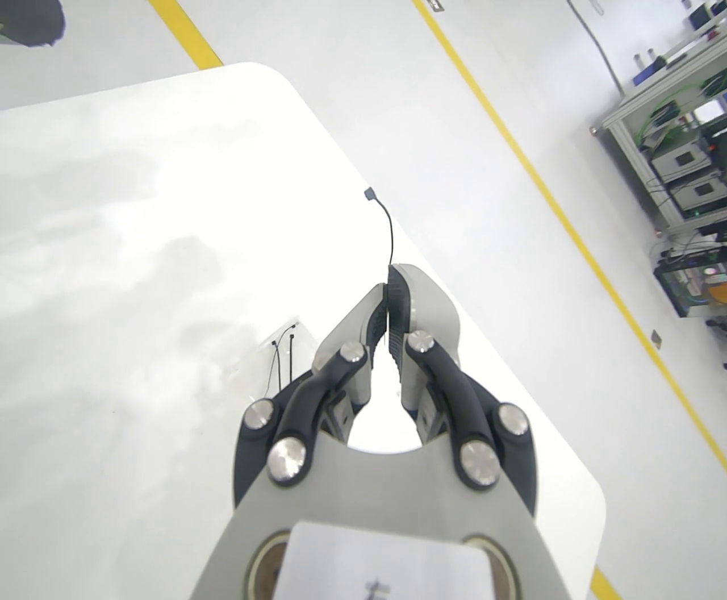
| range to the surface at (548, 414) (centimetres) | 134 |
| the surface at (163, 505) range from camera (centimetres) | 24 |
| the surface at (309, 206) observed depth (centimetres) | 38 |
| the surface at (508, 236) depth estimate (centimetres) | 155 |
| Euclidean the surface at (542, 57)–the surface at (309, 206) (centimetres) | 299 |
